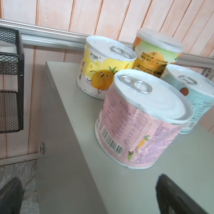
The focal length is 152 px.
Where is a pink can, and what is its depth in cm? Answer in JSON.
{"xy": [139, 119], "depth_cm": 12.0}
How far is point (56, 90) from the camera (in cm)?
22.1
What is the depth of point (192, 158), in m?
0.181
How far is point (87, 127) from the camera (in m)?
0.172
